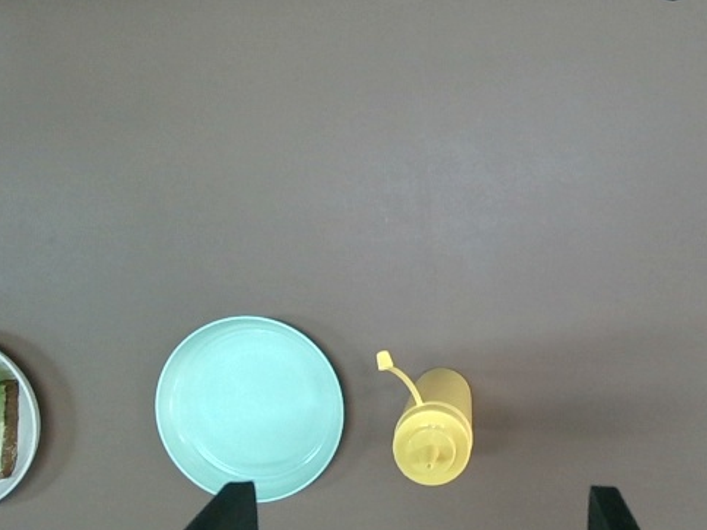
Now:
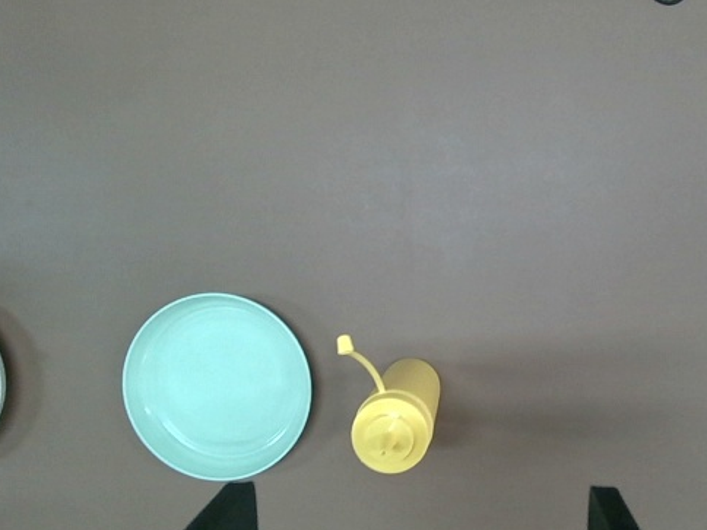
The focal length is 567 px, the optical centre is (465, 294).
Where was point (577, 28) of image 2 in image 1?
[584, 29]
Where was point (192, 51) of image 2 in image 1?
[203, 78]
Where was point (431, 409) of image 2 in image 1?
[468, 418]
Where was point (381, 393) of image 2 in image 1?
[420, 405]
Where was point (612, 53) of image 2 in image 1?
[621, 52]
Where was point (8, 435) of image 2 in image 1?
[44, 469]
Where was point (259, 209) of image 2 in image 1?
[279, 230]
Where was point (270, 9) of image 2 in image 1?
[279, 31]
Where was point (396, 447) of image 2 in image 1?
[440, 459]
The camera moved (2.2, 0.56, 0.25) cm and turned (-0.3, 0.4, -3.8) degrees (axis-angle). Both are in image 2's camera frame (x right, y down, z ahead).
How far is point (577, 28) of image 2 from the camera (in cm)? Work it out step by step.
In image 1: (584, 29)
Lens distortion: small
Corrected for the turn = (584, 29) rotated by (0.3, -0.4, 3.8) degrees = (598, 34)
Parallax in x = 598 - 577 = 21 px
Pixels from centre = 598 - 465 = 133 px
Depth = (focal length * move right - pixels from centre * move ahead) / parallax = (567 * 2.2 - 133 * 0.25) / 21 = (1247.4 - 33.25) / 21 = 1214.15 / 21 = 57.8 cm
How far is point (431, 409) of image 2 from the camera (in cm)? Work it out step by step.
In image 1: (468, 418)
Lens distortion: small
Corrected for the turn = (468, 418) rotated by (0.3, -0.4, 3.8) degrees = (456, 415)
Parallax in x = 456 - 431 = 25 px
Pixels from centre = 456 - 465 = -9 px
Depth = (focal length * move right - pixels from centre * move ahead) / parallax = (567 * 2.2 - (-9) * 0.25) / 25 = (1247.4 - (-2.25)) / 25 = 1249.65 / 25 = 50.0 cm
